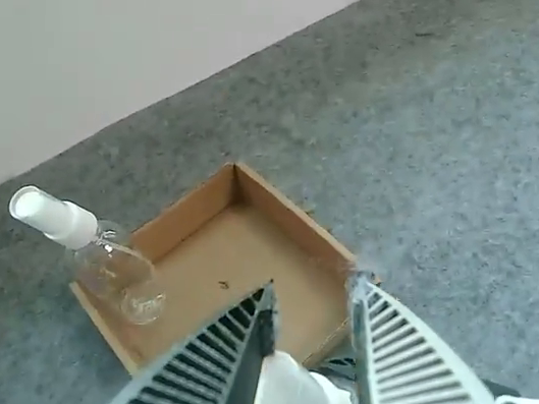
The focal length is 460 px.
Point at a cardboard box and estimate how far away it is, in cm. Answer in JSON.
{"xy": [234, 236], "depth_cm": 37.5}
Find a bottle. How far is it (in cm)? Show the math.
Position in the image: (112, 270)
Edges: (73, 267), (116, 224)
Apparent size = √((116 - 73)² + (267 - 224)²) = 61 px
Physical size ≈ 3.6 cm
Distance = focal length · physical size / apparent size = 460 · 3.6 / 61 = 27.1 cm
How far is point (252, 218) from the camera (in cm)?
38.3
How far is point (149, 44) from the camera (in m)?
0.425
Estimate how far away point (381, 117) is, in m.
0.434
